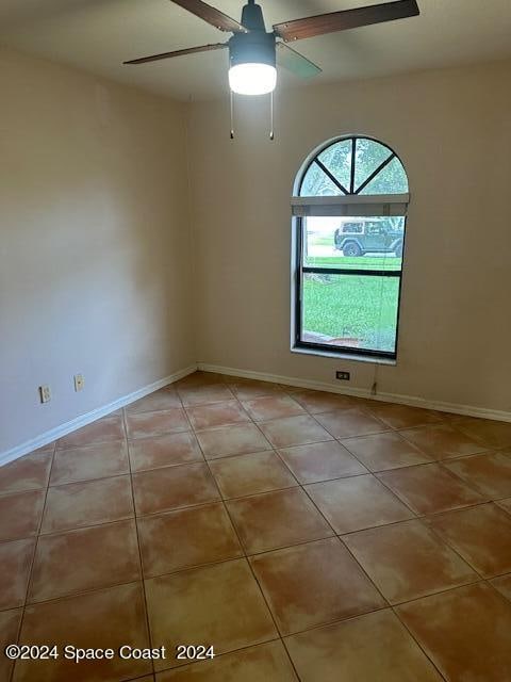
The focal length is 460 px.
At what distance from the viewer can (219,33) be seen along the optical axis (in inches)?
96.3

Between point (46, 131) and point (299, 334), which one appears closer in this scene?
point (46, 131)

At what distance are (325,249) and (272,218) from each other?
1.73ft

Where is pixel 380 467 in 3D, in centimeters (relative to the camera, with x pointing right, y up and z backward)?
(78, -78, -283)

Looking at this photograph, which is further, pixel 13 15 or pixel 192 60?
pixel 192 60

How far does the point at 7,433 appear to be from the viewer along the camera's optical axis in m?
2.90

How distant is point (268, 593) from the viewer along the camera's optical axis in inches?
74.3

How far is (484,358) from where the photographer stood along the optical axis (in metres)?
3.40

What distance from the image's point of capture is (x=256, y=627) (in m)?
1.73

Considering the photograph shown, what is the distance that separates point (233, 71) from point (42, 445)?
8.51ft

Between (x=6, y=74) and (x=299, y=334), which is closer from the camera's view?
(x=6, y=74)

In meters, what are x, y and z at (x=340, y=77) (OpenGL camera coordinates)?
(0.61, 1.90, -3.28)

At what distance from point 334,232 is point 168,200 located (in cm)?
148

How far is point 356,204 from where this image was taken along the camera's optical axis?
3.51m

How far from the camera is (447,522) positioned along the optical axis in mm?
2307

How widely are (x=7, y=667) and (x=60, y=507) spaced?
36.7 inches

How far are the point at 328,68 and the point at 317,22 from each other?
58.8 inches

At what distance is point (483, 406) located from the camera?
3475mm

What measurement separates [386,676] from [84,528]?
1.52m

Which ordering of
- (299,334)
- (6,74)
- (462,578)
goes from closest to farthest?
(462,578) → (6,74) → (299,334)

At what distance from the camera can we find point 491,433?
10.6ft

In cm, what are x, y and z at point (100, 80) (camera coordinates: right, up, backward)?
(-109, 183, -321)

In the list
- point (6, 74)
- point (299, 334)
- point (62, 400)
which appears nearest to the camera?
point (6, 74)
